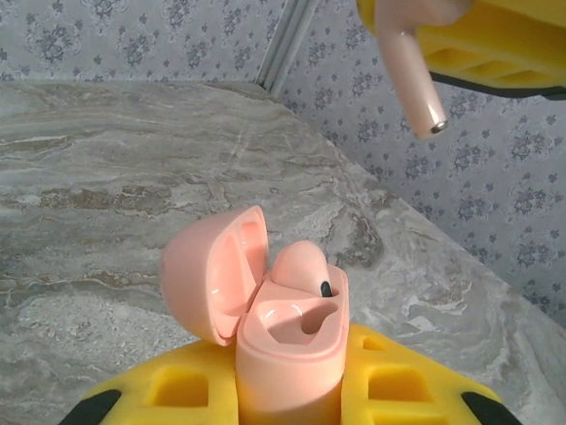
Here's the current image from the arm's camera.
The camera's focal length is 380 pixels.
Point to a desk, then give the depth in cm.
Answer:
[113, 159], 41.0cm
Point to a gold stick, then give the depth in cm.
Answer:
gold stick not visible
